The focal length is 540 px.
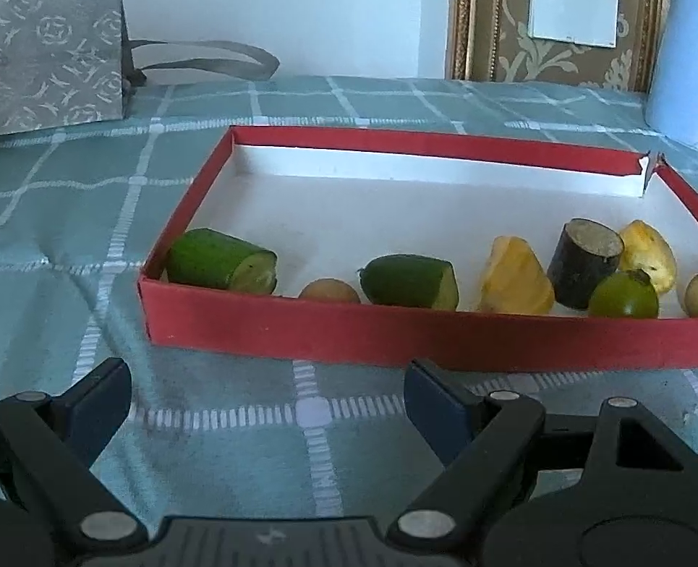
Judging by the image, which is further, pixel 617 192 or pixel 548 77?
pixel 548 77

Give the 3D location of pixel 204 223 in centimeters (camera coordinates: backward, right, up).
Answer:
(-29.1, -8.0, 3.3)

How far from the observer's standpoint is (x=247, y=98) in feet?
1.701

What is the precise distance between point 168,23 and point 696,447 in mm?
758

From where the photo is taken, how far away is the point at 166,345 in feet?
0.723

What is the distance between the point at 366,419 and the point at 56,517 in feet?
0.490

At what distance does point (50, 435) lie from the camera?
0.078 metres

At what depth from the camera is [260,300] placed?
0.662ft

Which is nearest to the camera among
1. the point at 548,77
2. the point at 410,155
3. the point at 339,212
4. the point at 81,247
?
the point at 81,247

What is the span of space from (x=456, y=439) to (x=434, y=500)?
0.046 meters

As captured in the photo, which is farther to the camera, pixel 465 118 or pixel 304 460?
pixel 465 118

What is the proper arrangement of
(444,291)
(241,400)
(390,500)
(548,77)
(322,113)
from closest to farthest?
(390,500), (241,400), (444,291), (322,113), (548,77)

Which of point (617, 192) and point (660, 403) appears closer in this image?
point (660, 403)

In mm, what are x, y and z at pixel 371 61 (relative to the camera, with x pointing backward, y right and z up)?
(-771, 41, 333)

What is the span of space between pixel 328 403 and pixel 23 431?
0.137 metres

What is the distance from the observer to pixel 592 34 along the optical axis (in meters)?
0.732

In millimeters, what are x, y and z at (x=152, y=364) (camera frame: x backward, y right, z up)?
(-211, -80, -35)

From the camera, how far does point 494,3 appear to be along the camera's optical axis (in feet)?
2.189

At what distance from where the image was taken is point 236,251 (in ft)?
0.734

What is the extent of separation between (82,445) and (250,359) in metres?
0.120

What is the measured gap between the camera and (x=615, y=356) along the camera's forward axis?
218 mm

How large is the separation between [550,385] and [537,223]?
0.461 feet

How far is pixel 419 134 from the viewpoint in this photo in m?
0.358
